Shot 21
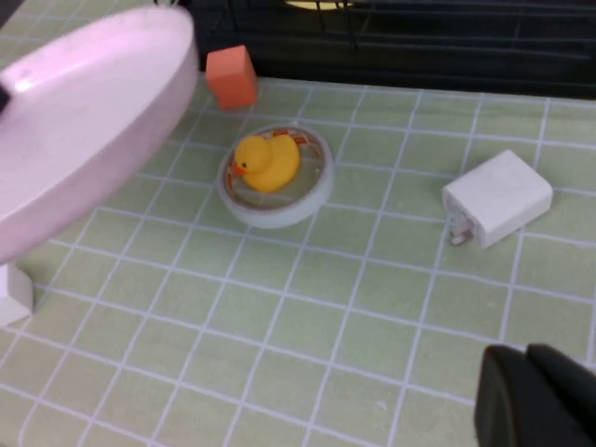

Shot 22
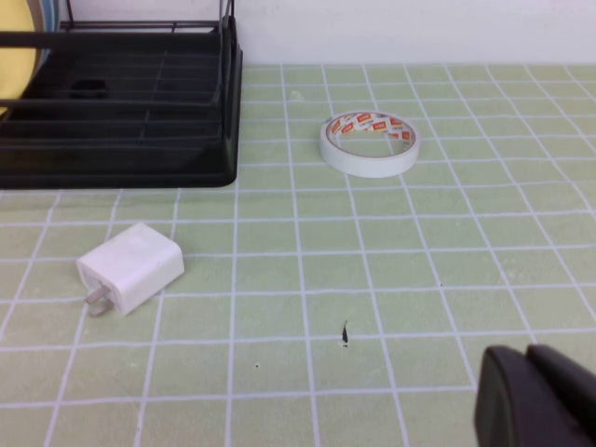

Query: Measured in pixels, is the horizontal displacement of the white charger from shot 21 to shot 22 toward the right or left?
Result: Left.
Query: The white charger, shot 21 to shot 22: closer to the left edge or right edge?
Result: Left edge.
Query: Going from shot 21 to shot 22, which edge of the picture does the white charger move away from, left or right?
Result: Right.
